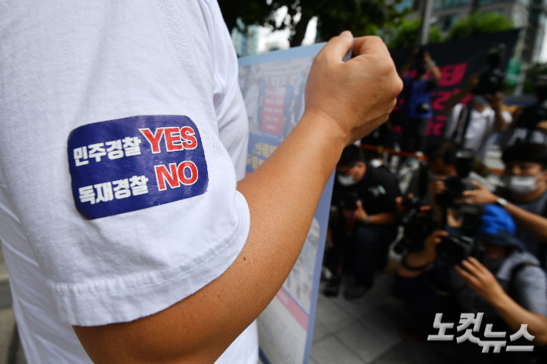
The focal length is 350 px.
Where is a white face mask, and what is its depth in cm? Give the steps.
Pixel: (521, 184)
Edge pixels: (507, 184), (538, 185)
Apparent size = sqrt((538 - 507)^2 + (185 - 184)^2) = 31 px
Actual size ≈ 14.2 cm
Depth = focal length * actual size / apparent size = 350 * 14.2 / 31 = 160.3 cm
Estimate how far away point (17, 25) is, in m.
0.386
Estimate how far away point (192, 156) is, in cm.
41.2
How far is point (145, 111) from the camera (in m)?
0.394
